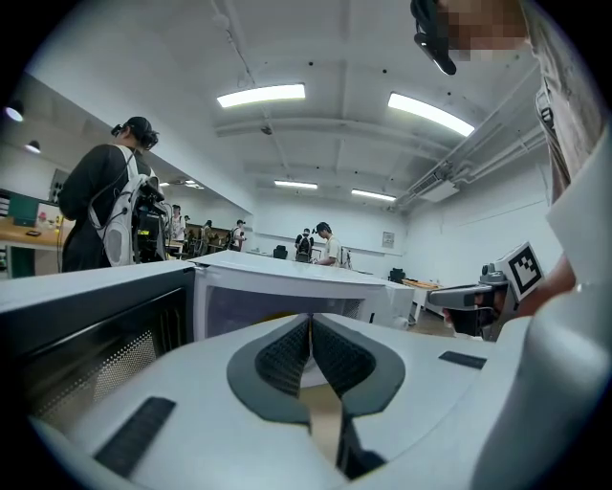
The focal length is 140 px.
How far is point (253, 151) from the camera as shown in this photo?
10.713 ft

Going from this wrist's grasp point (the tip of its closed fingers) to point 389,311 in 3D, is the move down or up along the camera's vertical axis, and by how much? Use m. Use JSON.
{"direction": "down", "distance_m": 0.093}

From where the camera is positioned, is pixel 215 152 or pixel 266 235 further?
pixel 266 235

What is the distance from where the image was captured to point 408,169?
2918mm

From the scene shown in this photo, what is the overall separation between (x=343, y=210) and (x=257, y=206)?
3023 millimetres

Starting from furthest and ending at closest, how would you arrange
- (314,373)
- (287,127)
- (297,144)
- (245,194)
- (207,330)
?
(245,194)
(297,144)
(287,127)
(314,373)
(207,330)

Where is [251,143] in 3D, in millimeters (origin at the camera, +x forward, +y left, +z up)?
(2940, 1361, 2428)

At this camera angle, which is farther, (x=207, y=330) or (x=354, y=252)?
(x=354, y=252)

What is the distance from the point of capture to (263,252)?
16.156 feet

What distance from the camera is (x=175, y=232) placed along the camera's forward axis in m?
2.602

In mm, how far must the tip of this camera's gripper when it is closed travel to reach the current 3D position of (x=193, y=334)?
208

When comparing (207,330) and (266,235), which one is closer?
(207,330)

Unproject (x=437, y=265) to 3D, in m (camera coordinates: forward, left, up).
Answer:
(2.862, -3.236, -0.548)

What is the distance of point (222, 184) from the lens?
10.189 ft

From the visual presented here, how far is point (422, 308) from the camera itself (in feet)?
9.862

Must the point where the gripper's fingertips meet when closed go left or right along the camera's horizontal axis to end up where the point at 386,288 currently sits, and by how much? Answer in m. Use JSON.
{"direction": "right", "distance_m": 0.158}

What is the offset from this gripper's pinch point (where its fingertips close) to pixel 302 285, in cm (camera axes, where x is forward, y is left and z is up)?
(12.6, 1.6, -1.7)

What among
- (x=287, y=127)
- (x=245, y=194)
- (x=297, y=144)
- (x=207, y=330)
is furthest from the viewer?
(x=245, y=194)

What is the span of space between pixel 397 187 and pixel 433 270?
8.344 ft

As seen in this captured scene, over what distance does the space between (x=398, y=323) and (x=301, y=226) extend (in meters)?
4.670

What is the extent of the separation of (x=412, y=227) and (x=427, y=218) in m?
0.811

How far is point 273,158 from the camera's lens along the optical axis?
3.500m

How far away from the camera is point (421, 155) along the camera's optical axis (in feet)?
7.093

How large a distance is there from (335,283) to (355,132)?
9.804 ft

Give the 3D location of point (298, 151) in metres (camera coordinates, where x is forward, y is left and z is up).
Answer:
(3.166, 0.211, 2.241)

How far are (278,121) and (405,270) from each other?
17.830 ft

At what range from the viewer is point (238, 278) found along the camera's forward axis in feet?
0.646
